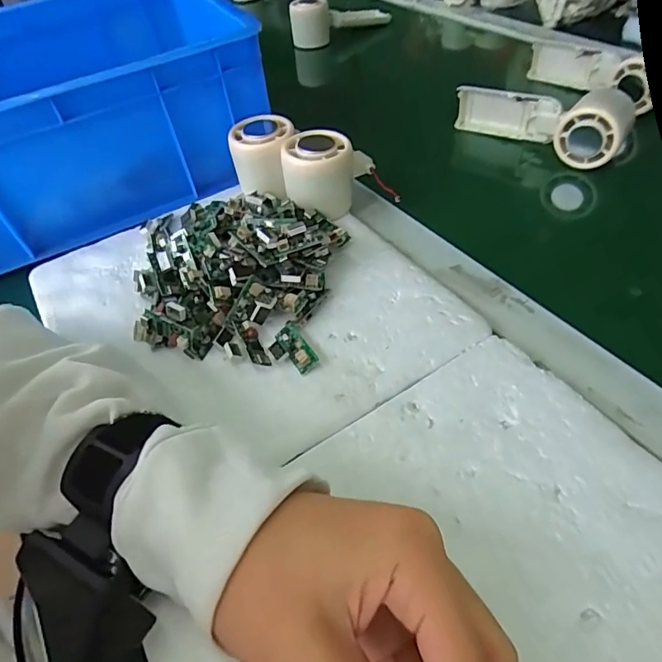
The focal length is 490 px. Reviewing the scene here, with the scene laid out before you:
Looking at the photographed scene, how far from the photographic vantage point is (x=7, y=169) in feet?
1.209

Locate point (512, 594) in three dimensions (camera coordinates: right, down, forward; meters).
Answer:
(0.078, 0.114, 0.213)

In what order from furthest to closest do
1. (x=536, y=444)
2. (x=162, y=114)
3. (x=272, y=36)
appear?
(x=272, y=36) → (x=162, y=114) → (x=536, y=444)

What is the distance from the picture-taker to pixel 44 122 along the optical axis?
1.140 feet

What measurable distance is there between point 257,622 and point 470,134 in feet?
1.661

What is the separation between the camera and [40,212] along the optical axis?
0.404m

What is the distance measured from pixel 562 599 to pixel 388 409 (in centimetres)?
12.0

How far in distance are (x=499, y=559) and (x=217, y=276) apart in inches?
9.00

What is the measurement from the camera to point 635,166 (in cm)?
52.8

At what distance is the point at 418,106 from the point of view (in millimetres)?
791

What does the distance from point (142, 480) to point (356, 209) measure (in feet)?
0.988

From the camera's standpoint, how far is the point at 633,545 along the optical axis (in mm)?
222

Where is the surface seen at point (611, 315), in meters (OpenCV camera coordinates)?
(0.203, -0.011, 0.355)

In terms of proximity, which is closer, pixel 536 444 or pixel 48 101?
pixel 536 444

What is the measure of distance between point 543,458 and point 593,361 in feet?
0.267

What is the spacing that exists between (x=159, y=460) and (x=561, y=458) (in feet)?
0.641

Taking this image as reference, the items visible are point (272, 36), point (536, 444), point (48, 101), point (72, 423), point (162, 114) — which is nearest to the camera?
point (72, 423)

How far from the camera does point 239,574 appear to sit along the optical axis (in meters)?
0.162

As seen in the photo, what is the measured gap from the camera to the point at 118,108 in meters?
0.360

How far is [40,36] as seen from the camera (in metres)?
0.482

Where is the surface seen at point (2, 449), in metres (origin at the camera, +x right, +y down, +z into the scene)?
(-0.152, 0.055, 0.227)

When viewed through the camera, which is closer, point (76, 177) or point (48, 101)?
point (48, 101)

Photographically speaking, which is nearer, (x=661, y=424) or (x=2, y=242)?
(x=661, y=424)
